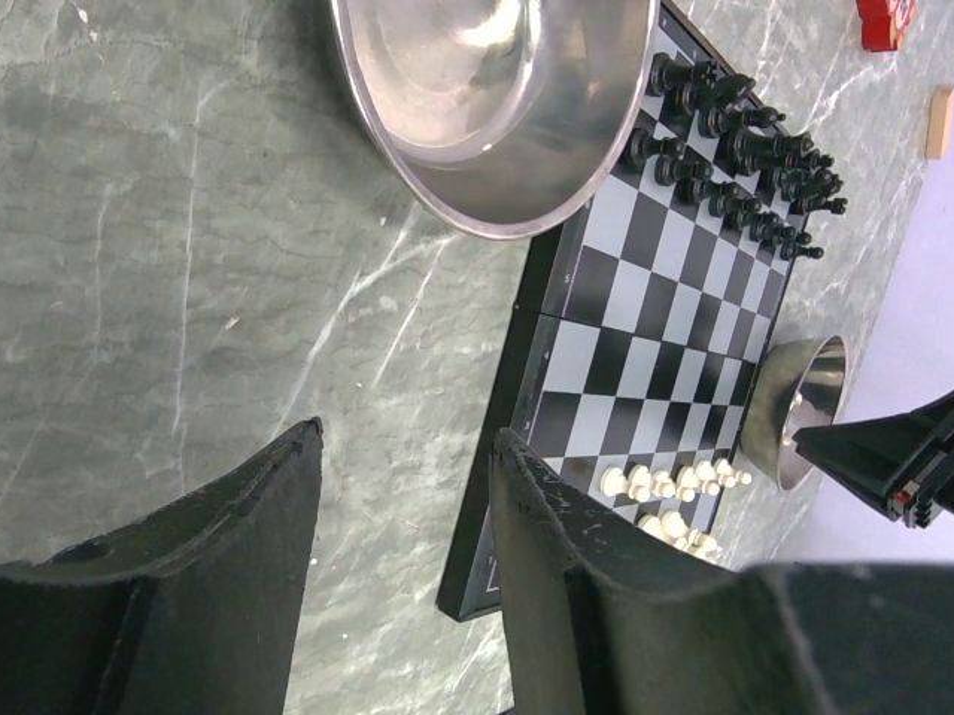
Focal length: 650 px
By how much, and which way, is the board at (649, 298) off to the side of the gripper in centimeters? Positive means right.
+11.4
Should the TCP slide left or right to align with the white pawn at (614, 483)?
right
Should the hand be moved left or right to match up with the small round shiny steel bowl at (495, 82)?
right
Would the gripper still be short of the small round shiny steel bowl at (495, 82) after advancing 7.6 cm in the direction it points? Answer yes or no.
Yes.
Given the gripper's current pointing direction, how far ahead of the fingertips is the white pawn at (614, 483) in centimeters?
8.7
